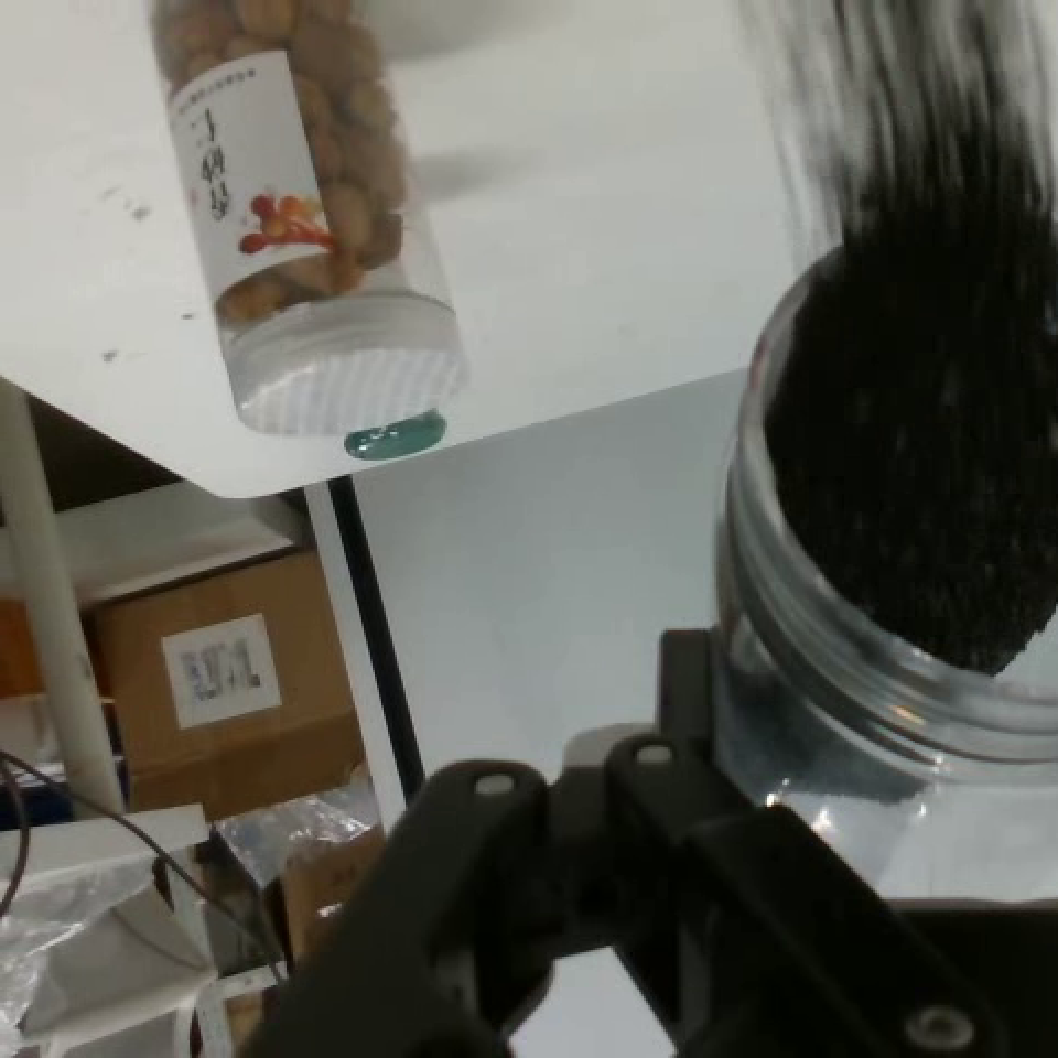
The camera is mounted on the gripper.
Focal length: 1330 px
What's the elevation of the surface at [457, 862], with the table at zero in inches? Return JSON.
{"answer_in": 10}
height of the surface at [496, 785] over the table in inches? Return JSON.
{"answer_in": 9}
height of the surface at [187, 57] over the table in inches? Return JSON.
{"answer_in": 1}
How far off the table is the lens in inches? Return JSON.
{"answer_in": 10}
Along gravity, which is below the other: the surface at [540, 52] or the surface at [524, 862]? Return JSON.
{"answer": "surface at [540, 52]"}
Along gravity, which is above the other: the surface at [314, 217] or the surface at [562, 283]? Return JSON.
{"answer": "surface at [314, 217]"}
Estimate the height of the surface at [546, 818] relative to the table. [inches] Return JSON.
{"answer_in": 10}
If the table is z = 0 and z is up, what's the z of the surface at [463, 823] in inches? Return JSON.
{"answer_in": 10}
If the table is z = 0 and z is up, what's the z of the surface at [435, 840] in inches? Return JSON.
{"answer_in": 10}
